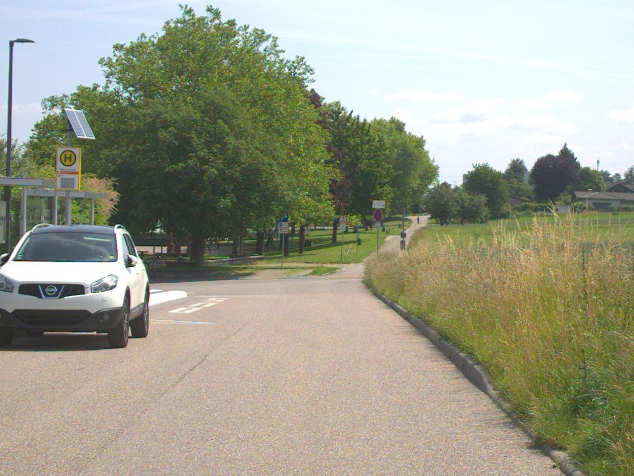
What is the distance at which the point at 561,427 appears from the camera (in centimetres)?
1141

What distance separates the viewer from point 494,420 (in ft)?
44.6

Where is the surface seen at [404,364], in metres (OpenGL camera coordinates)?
(1.00, -1.44, -19.37)

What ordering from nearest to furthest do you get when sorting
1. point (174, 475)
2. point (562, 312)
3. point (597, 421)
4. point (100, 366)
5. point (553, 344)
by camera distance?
point (174, 475) < point (597, 421) < point (553, 344) < point (562, 312) < point (100, 366)

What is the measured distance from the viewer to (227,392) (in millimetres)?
15738

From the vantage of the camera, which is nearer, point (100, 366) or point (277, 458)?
point (277, 458)

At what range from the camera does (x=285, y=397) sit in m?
15.3

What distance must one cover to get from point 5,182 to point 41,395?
839 inches

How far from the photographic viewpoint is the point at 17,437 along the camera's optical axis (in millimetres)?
12337

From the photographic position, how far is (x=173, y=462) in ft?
36.1

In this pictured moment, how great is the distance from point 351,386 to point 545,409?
427 centimetres

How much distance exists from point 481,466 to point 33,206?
32.8 m

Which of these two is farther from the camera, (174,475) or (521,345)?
(521,345)

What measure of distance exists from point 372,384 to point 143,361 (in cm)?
378

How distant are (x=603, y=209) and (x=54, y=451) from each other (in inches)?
243

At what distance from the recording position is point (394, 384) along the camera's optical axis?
55.1ft

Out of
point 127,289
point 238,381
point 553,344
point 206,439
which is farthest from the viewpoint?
point 127,289

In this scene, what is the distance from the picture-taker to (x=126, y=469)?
10.6m

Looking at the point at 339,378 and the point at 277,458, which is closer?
the point at 277,458

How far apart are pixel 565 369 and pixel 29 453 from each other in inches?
162

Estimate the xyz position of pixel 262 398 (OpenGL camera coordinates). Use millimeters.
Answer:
(-492, -1433, -15290)

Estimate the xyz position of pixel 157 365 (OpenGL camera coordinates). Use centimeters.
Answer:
(-177, -141, -1884)

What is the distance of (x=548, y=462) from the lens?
435 inches
